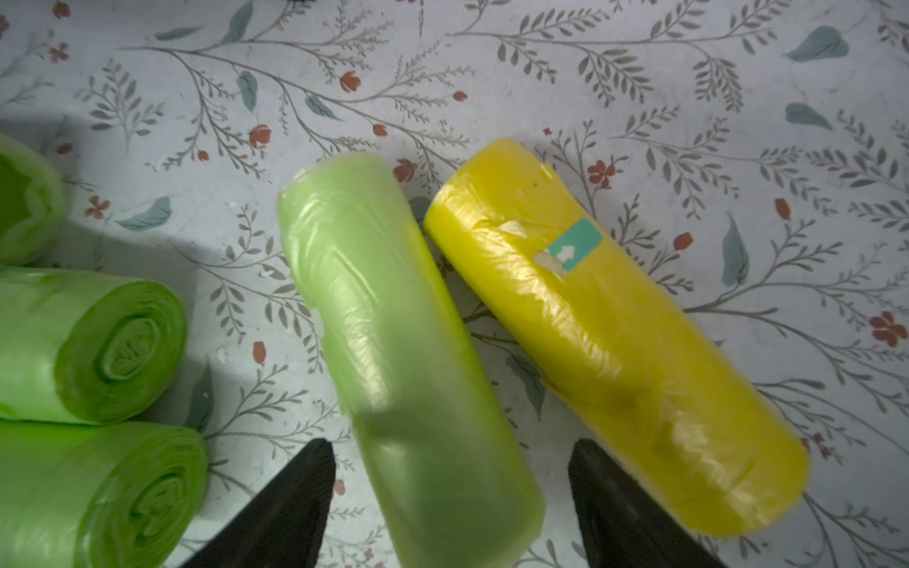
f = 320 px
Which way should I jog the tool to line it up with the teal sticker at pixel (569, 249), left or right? Right
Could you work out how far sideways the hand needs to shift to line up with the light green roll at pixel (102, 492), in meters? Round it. Left by 0.11 m
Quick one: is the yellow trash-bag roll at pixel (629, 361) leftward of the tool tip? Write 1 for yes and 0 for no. 0
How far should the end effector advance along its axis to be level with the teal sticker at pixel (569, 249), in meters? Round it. 0.04 m
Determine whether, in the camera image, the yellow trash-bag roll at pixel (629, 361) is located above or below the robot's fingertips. Above
